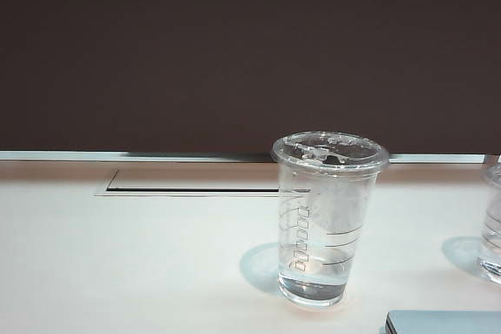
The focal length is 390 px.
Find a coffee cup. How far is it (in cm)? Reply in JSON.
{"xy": [327, 220], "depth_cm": 33.1}
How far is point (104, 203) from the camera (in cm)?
57.4
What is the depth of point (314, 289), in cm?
37.1
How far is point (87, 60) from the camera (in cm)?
62.4
